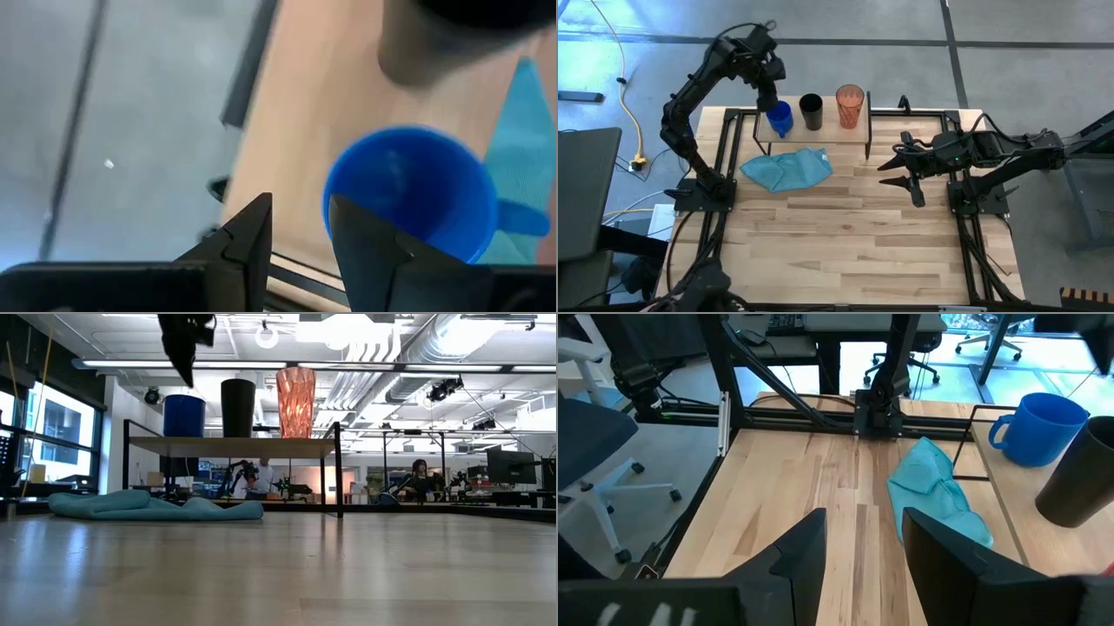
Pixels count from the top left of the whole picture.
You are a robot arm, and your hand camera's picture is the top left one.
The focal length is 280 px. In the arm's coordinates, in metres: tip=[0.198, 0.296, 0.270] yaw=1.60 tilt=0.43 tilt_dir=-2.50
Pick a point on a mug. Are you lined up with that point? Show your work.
Mug: at (408, 190)
Spot straight below the gripper: (333, 179)
Offset right in the picture ≈ 0.061 m
Offset up in the picture ≈ -0.009 m
Picture right, in the arm's axes = (cos(yaw), sin(yaw)) = (cos(1.60), sin(1.60)) = (-0.029, 1.000)
Picture up, in the arm's axes = (-sin(yaw), cos(yaw)) = (-1.000, -0.029)
Move = offset right · picture right + offset up · picture up = 0.061 · (-0.029, 1.000) + (-0.009) · (-1.000, -0.029) = (0.007, 0.061) m
Target = tip + move = (0.198, 0.296) + (0.007, 0.061) = (0.205, 0.357) m
Distance to move = √(0.007² + 0.061²) = 0.061 m
Lined up (within 0.02 m)? 0.061 ≥ 0.02, so no
